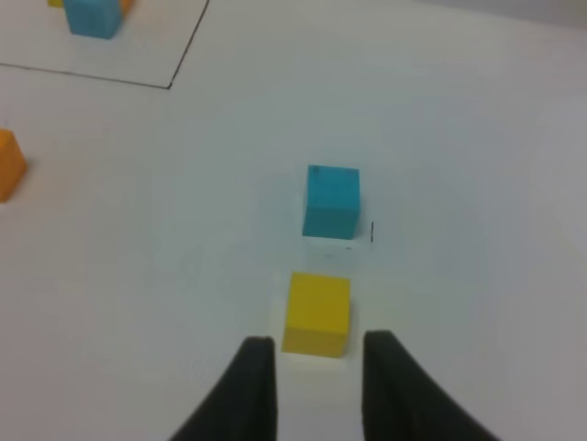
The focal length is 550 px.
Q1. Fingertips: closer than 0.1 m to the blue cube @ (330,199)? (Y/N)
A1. N

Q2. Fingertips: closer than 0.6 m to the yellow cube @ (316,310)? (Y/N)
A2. Y

